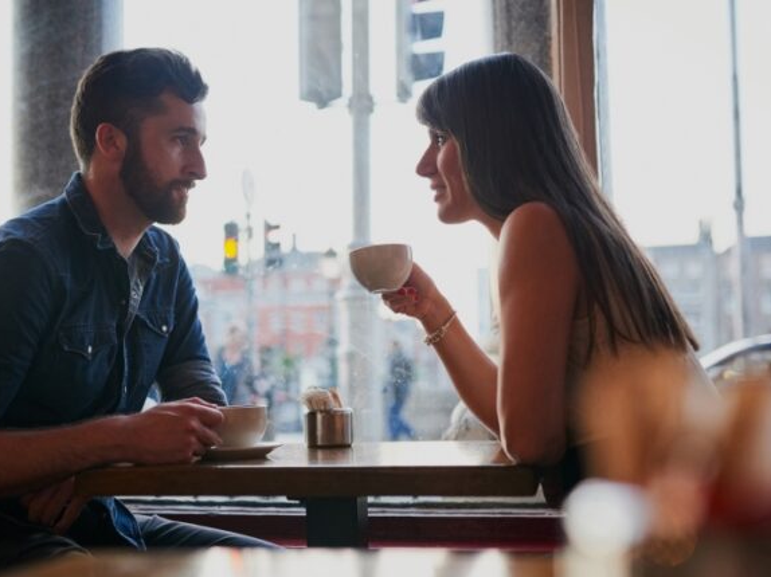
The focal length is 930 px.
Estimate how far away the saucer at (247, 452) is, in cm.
150.4
